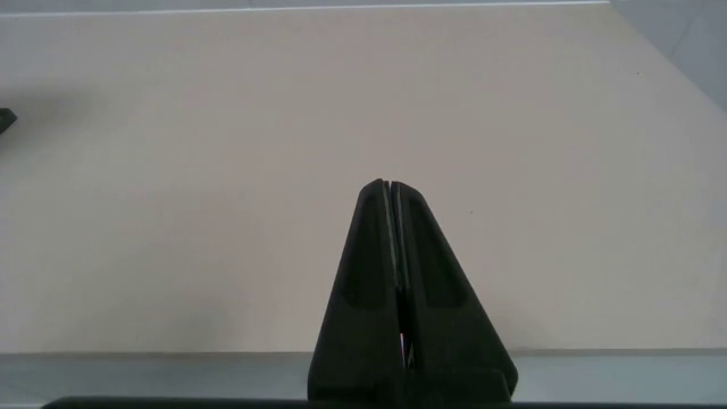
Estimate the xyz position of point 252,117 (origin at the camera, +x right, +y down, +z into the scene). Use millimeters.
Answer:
(-129, -103, 450)

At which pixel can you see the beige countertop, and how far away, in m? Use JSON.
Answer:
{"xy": [205, 159], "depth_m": 0.404}

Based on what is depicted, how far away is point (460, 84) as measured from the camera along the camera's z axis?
48.5 cm

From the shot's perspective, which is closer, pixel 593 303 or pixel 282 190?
pixel 593 303

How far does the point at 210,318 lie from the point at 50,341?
118 mm

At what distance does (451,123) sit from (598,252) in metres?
0.20

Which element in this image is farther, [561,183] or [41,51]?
[41,51]

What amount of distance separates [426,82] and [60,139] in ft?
1.46

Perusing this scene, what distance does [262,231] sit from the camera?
344 mm

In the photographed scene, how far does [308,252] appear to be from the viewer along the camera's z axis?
0.33 meters

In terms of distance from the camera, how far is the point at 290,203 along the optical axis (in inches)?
14.32

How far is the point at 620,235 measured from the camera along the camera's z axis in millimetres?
335

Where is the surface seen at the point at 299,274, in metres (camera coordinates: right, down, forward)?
(-0.051, 0.060, 0.316)

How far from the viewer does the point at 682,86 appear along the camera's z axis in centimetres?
46.9

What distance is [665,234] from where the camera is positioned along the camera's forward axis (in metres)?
0.33

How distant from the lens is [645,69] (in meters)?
0.49

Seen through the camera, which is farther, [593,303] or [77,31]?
[77,31]

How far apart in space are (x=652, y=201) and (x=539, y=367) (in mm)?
212
